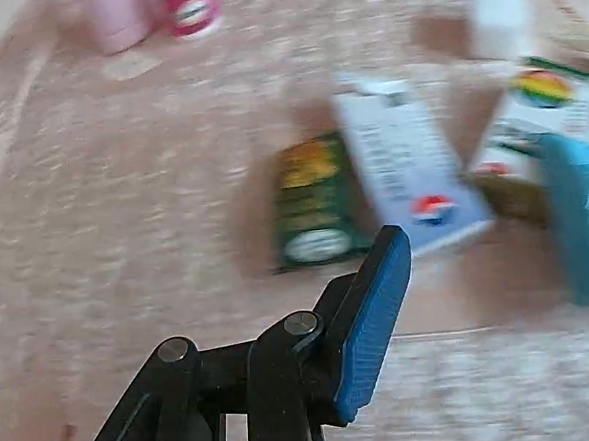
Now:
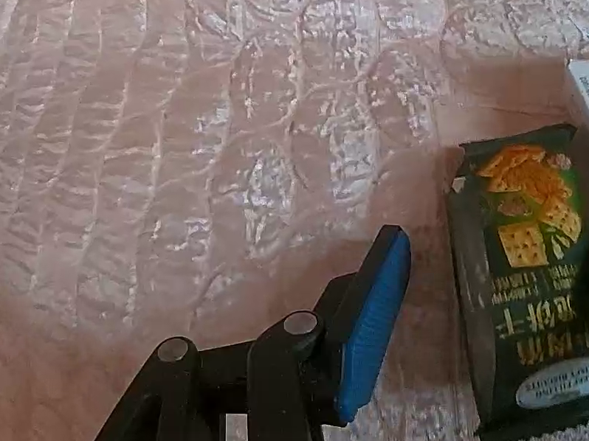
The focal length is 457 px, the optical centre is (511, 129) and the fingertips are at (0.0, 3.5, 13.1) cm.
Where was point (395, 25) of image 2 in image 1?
[260, 93]
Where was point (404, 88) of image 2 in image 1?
[262, 126]
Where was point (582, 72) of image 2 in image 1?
[345, 99]
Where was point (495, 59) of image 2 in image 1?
[309, 103]
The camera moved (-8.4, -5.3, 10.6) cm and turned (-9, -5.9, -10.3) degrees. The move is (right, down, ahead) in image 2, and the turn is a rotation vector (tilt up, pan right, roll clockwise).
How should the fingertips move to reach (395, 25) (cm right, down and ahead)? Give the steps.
Match in image 1: (260, 93)
Lens distortion: too large to triangulate
Depth by eye ≈ 17.2 cm
Right of the camera ≈ -4.5 cm
Down from the camera ≈ -4.1 cm
From the fingertips = (right, down, depth) − fingertips = (-4.5, -4.1, 17.2) − (0.0, 3.5, 13.1) = (-4.5, -7.6, 4.1) cm
If I closed now, would that point be between the fingertips? no
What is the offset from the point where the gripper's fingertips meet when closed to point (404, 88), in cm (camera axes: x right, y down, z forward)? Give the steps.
Match in image 1: (262, 126)
Lens distortion: too large to triangulate
Depth by eye ≈ 15.7 cm
Right of the camera = (x − centre x) × depth ÷ focal length = (404 − 511) × 15.7 ÷ 457 = -3.7 cm
Down from the camera = (y − centre y) × depth ÷ focal length = (88 − 129) × 15.7 ÷ 457 = -1.4 cm
From the fingertips = (right, down, depth) − fingertips = (-3.7, -1.4, 15.7) − (0.0, 3.5, 13.1) = (-3.7, -4.9, 2.6) cm
If I closed now, would that point be between the fingertips? no
